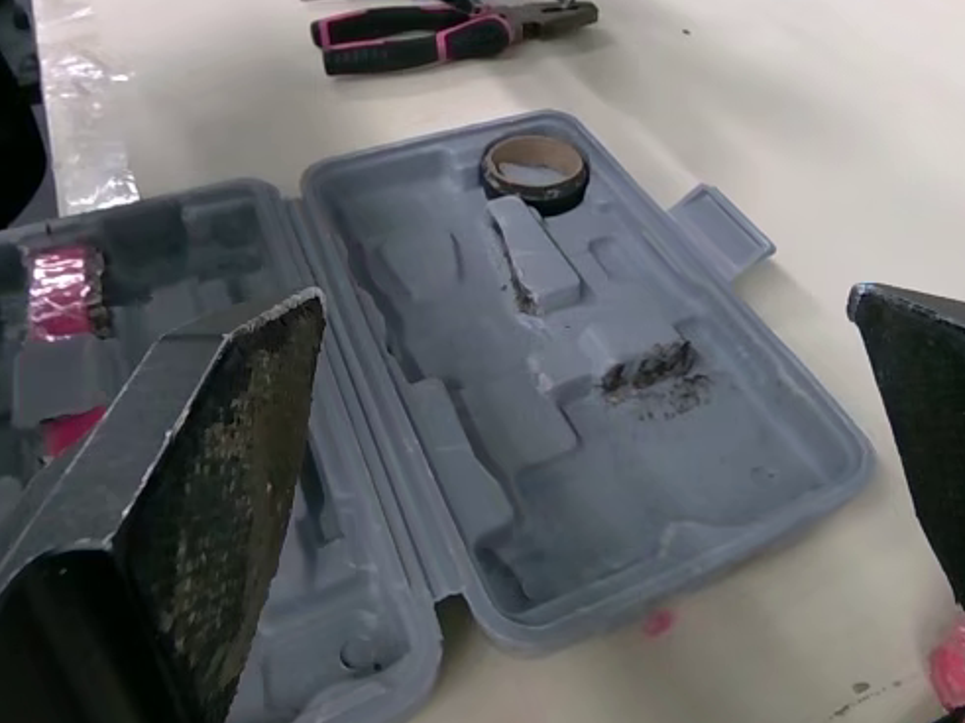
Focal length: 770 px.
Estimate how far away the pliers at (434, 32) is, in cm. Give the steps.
Physical span ≈ 15.1 cm
Edges: (324, 48), (596, 9)
Span in pixels = √((596 − 324)² + (48 − 9)²) = 275 px
Depth = focal length × physical span ÷ span in pixels = 770 × 15.1 ÷ 275 = 42.3 cm
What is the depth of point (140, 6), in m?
0.456
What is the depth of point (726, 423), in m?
0.238
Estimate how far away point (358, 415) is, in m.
0.219
